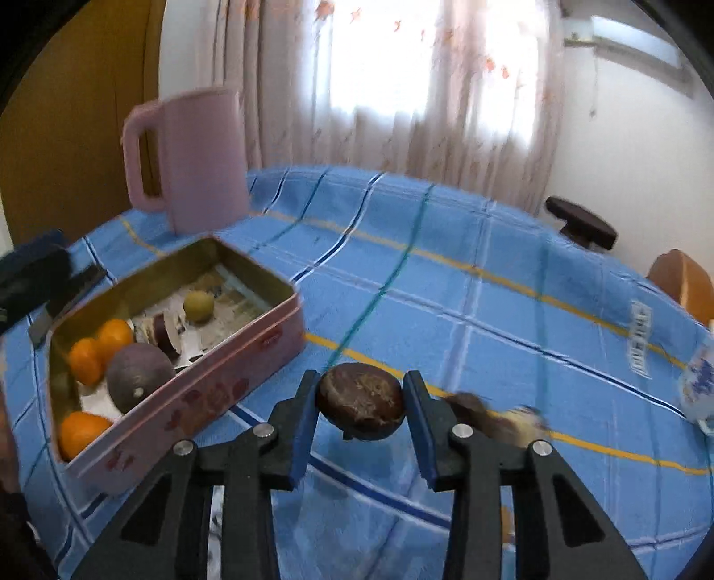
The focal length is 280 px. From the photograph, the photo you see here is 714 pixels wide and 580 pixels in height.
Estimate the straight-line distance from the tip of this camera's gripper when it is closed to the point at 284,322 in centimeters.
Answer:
6.6

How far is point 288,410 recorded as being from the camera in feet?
0.294

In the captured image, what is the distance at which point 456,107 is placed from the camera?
40.28 inches

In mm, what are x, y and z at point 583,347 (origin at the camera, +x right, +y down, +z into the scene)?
(219, 40, 200)

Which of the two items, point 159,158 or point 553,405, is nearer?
point 553,405

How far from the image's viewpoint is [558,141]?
1.483 m

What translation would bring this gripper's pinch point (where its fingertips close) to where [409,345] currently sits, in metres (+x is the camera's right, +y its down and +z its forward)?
(0.036, -0.008, 0.073)

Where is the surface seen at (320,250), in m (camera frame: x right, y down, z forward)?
(-0.045, -0.064, 0.303)

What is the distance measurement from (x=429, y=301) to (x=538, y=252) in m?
0.149

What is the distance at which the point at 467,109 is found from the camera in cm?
107.0

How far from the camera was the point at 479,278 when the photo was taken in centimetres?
26.9

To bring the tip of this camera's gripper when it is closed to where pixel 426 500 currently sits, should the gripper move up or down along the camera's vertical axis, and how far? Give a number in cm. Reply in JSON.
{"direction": "down", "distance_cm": 6.6}

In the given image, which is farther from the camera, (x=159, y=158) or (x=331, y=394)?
(x=159, y=158)

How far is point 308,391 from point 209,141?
0.354 meters

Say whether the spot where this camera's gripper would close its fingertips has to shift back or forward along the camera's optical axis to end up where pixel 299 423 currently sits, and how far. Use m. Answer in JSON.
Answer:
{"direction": "back", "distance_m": 0.046}

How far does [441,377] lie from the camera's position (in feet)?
0.590

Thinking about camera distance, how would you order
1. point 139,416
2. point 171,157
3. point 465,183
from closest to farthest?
point 139,416
point 171,157
point 465,183

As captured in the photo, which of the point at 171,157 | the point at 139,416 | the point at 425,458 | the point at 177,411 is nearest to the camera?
the point at 425,458

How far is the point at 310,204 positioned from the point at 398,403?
325mm

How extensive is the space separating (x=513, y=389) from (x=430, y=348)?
0.072m

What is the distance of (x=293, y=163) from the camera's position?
3.007 feet

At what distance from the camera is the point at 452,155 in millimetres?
1192

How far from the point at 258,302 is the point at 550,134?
7.775ft

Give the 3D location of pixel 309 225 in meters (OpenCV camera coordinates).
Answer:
(-0.066, -0.107, 0.345)

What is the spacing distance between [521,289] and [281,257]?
0.264m

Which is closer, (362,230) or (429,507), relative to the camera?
(429,507)

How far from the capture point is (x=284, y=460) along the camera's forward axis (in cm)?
6.7
